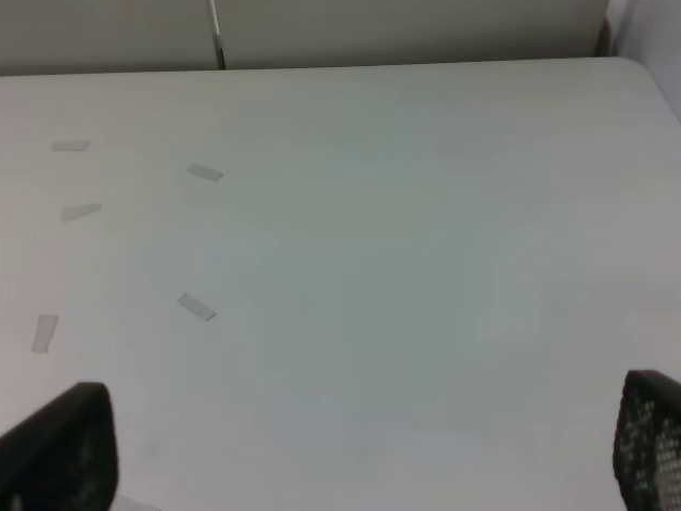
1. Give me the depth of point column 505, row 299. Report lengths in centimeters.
roughly 47.2 centimeters
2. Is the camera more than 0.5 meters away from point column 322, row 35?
yes
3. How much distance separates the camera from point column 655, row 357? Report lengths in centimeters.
roughly 43.8 centimeters
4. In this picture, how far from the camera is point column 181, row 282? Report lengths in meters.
roughly 0.487 meters
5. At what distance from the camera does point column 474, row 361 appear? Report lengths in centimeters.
roughly 43.8 centimeters
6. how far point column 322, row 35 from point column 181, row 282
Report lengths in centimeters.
roughly 31.1 centimeters
